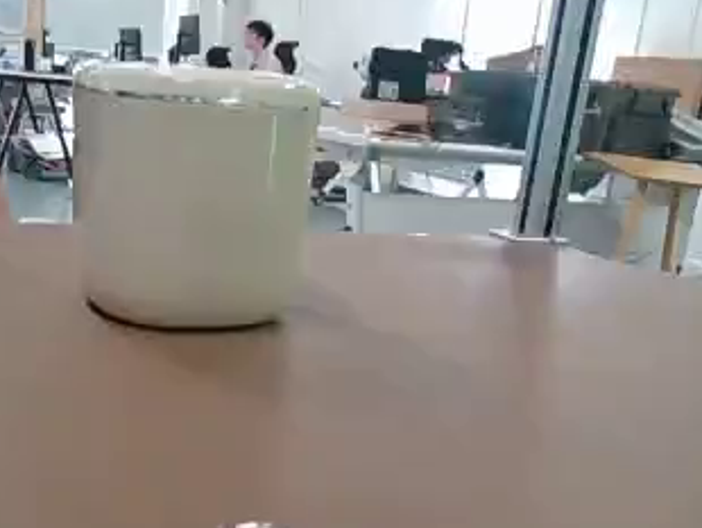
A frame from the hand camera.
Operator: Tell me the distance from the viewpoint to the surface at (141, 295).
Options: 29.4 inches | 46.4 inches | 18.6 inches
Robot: 18.6 inches
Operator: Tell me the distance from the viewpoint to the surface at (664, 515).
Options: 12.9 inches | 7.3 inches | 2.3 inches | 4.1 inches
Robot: 12.9 inches
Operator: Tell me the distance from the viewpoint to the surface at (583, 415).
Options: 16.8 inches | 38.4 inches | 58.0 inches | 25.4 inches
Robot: 16.8 inches
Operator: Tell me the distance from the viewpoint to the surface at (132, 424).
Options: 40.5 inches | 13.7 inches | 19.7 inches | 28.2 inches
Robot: 13.7 inches
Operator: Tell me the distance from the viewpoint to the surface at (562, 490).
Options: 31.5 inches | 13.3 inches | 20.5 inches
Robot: 13.3 inches
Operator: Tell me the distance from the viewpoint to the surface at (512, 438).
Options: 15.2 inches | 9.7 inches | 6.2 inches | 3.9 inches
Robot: 15.2 inches
